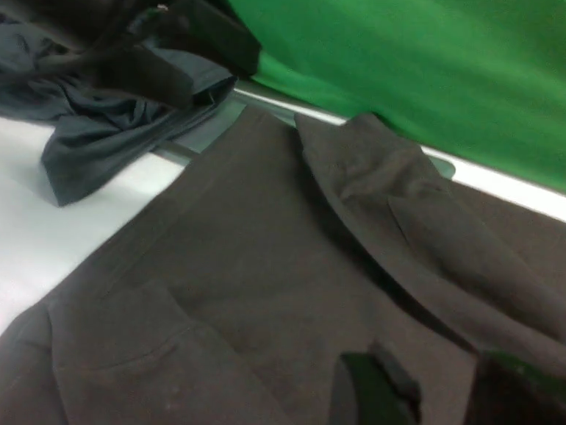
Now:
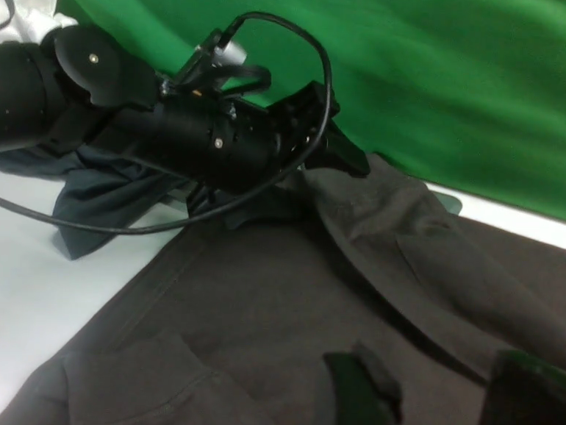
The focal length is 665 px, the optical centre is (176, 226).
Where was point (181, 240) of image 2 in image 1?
[172, 192]
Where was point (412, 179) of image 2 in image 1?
[406, 141]
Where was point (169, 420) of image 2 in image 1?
[152, 370]
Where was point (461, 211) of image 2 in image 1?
[454, 175]
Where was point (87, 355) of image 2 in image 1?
[72, 302]
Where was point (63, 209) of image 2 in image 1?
[52, 155]
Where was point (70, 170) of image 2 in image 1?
[61, 116]
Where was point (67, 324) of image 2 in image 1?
[53, 271]
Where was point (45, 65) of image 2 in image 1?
moved
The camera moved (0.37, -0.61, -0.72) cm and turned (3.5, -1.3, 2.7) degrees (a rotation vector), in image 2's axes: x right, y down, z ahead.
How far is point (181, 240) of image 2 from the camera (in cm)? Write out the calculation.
Match in image 1: (172, 192)
Lens distortion: small
With the camera's turn undone = (172, 192) rotated by (-3.5, 1.3, -2.7) degrees = (186, 233)
Parallax in y = 233 - 240 = -7 px, too small to triangulate
Depth ≈ 55.4 cm
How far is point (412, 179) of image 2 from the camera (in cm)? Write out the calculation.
Match in image 1: (406, 141)
Lens distortion: small
With the camera's turn undone = (406, 141) rotated by (-3.5, 1.3, -2.7) degrees = (418, 170)
Parallax in y = 170 - 179 = -9 px, too small to triangulate
Depth ≈ 56.2 cm
